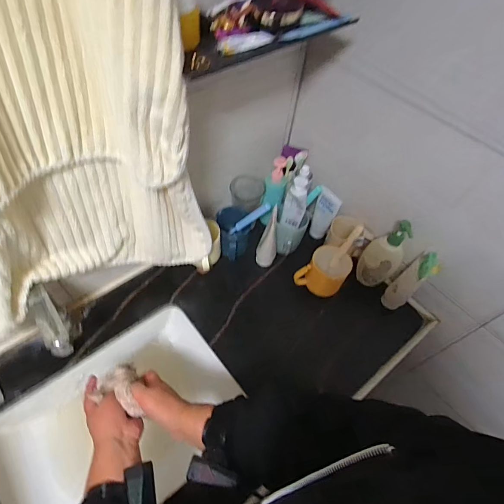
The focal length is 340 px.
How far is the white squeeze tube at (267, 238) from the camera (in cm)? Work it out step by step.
Edges: (272, 209), (271, 265)
Physical span ~ 12.9 cm
Span in the image = sqrt((272 - 271)**2 + (265 - 209)**2) = 56 px
Depth = focal length * physical span / span in the image = 340 * 12.9 / 56 = 78.3 cm
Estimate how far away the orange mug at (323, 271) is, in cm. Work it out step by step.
Edges: (341, 249), (308, 291)
Physical span ~ 11.7 cm
Span in the image = sqrt((341 - 308)**2 + (291 - 249)**2) = 53 px
Depth = focal length * physical span / span in the image = 340 * 11.7 / 53 = 75.1 cm
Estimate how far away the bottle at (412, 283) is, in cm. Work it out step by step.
Edges: (436, 254), (384, 307)
Physical span ~ 15.7 cm
Span in the image = sqrt((436 - 384)**2 + (307 - 254)**2) = 74 px
Depth = focal length * physical span / span in the image = 340 * 15.7 / 74 = 72.1 cm
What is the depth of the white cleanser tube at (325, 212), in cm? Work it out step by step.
Edges: (333, 191), (315, 240)
Physical span ~ 12.4 cm
Span in the image = sqrt((333 - 315)**2 + (240 - 191)**2) = 52 px
Depth = focal length * physical span / span in the image = 340 * 12.4 / 52 = 81.1 cm
